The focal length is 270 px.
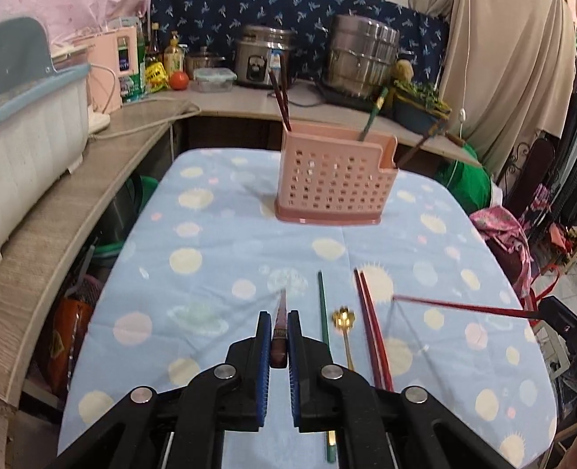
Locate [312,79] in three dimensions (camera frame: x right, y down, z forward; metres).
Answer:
(0.129, -0.794, 1.233)

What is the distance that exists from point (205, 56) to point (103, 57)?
0.584 meters

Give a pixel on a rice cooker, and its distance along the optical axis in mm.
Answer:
(263, 56), 850 mm

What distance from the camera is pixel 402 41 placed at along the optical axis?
3.308 feet

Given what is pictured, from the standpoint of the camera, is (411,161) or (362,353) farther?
(411,161)

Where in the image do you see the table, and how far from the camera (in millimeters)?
[234,235], 395 millimeters

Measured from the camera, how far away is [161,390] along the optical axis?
21.7 centimetres

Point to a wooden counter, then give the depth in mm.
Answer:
[70,200], 305 mm

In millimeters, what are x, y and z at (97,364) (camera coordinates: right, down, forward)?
(-207, 138, 217)

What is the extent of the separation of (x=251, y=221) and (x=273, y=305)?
6.09 inches

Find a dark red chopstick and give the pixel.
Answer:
[280,319]

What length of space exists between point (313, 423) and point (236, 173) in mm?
508

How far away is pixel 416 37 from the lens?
3.177 feet

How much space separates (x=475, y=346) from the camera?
11.61 inches

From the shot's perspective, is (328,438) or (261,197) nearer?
(328,438)

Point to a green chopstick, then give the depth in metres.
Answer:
(325, 315), 0.313 metres

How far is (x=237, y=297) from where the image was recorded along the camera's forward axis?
31.7cm

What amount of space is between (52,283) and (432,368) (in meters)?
0.451

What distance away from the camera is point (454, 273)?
1.304 feet

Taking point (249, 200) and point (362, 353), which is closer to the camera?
point (362, 353)

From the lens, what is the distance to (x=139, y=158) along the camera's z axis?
42.4cm

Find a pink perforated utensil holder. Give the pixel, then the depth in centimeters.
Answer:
(333, 180), 39.1 centimeters

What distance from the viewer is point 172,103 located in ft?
2.140
